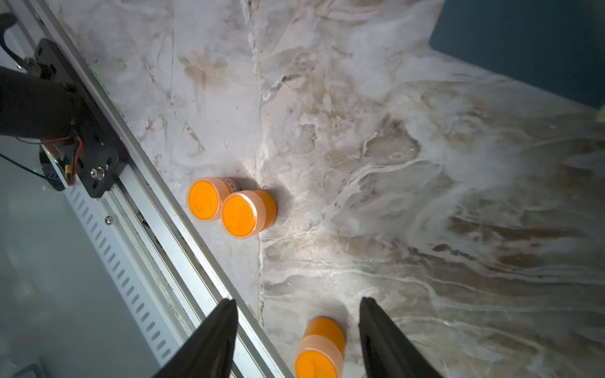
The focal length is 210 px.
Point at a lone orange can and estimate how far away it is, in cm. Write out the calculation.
Location: (322, 347)
Endpoints: (298, 346), (345, 350)
Size in pixels = sqrt((345 - 298)^2 + (350 - 346)^2) = 47 px
Actual size ≈ 3.4 cm
Distance from the camera = focal length * actual size / size in pixels = 210 * 3.4 / 47 = 15.2 cm
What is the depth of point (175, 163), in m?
0.219
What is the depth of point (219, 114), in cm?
19.9
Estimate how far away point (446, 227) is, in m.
0.145
